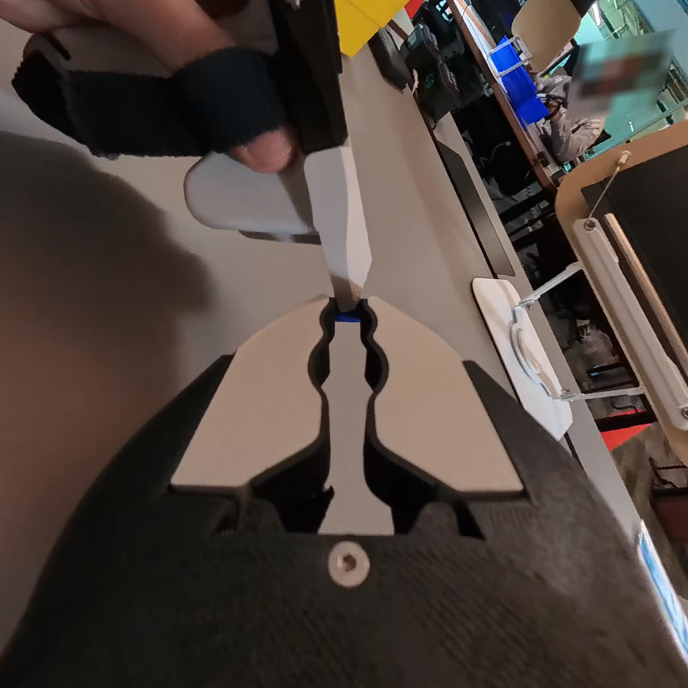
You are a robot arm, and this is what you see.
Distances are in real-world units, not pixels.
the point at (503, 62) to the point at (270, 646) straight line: 2.389 meters
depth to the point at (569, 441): 0.485 meters
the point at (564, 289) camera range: 2.067 meters
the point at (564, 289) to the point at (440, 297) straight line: 2.093 meters
